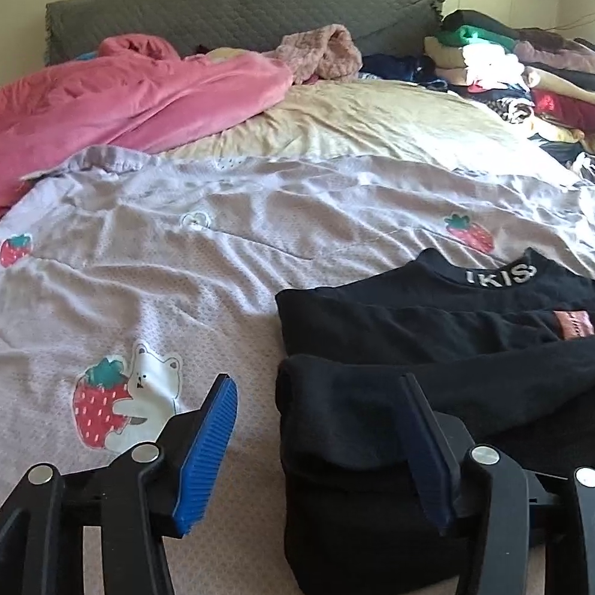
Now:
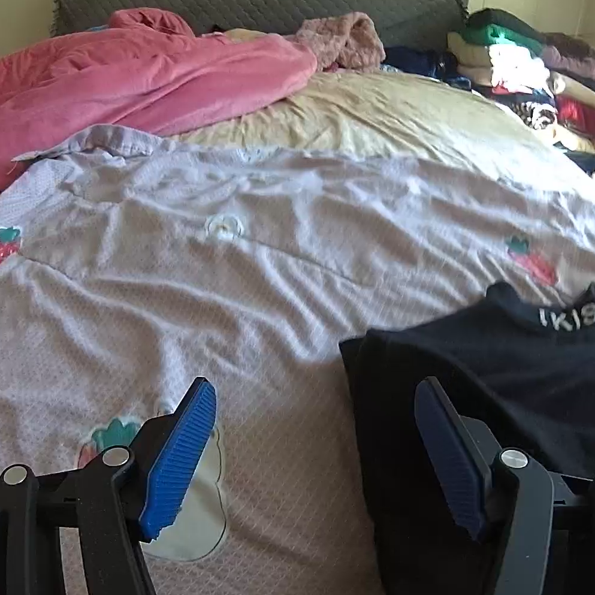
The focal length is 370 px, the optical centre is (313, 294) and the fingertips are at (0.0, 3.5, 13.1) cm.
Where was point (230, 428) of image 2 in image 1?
[188, 360]
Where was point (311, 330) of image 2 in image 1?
[258, 292]
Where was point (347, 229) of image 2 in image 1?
[296, 216]
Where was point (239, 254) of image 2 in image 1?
[205, 240]
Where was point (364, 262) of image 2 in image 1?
[306, 241]
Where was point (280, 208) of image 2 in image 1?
[240, 204]
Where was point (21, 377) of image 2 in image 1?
[33, 338]
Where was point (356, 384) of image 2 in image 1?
[285, 327]
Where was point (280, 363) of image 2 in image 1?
[230, 316]
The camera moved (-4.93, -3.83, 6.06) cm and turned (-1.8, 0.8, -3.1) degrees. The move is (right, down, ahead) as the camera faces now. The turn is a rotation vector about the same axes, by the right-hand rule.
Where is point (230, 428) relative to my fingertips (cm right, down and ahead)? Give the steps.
In image 1: (188, 360)
Lens distortion: small
With the camera's turn undone = (188, 360) rotated by (1.8, -0.8, 3.1) degrees = (180, 341)
Disparity in y = 341 - 428 = -87 px
Pixels from centre = 341 - 294 = 47 px
Depth = (focal length × move down - pixels from centre × move ahead) / disparity = (370 × (-3.83) - 47 × 6.06) / (-87) = (-1417.1 - 284.82) / (-87) = -1701.92 / (-87) = 19.6 cm
Right of the camera ≈ -4.7 cm
Down from the camera ≈ 7.5 cm
From the fingertips = (right, down, depth) - fingertips = (-4.7, 7.5, 19.6) - (0.0, 3.5, 13.1) = (-4.7, 4.0, 6.5) cm
If I closed now, would that point be between the fingertips? no
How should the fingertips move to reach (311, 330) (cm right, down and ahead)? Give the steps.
In image 1: (258, 292)
Lens distortion: small
With the camera's turn undone = (258, 292) rotated by (1.8, -0.8, 3.1) degrees = (253, 277)
Disparity in x = 253 - 311 = -58 px
Pixels from centre = 253 - 313 = -60 px
Depth = (focal length × move right - pixels from centre × move ahead) / disparity = (370 × (-4.93) - (-60) × 6.06) / (-58) = (-1824.1 - (-363.6)) / (-58) = -1460.5 / (-58) = 25.2 cm
Right of the camera = (x - centre x) × depth / focal length = (311 - 313) × 25.2 / 370 = -0.1 cm
Down from the camera = (y - centre y) × depth / focal length = (330 - 294) × 25.2 / 370 = 2.5 cm
From the fingertips = (right, down, depth) - fingertips = (-0.1, 2.5, 25.2) - (0.0, 3.5, 13.1) = (-0.1, -1.0, 12.1) cm
If I closed now, would that point be between the fingertips? no
